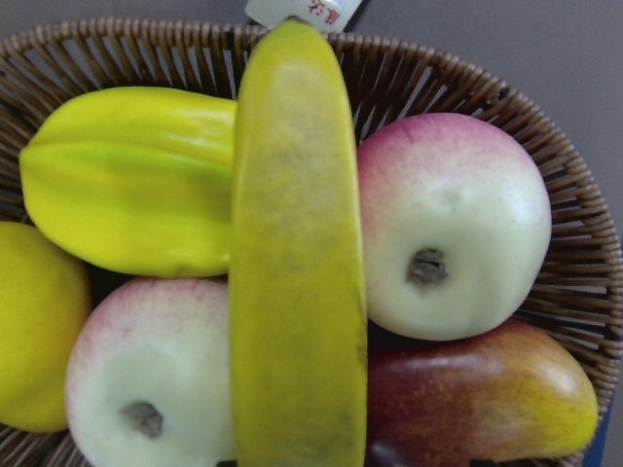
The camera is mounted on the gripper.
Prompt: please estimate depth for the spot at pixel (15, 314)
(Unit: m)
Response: 0.154 m.

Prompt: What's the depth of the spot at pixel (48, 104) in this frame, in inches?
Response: 7.3 in.

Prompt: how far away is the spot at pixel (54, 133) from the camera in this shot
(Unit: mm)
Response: 160 mm.

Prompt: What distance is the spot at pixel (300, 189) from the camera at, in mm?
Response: 116 mm.

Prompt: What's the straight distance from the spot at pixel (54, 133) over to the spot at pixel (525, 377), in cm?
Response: 18.9 cm.

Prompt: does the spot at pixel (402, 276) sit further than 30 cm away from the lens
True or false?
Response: False.

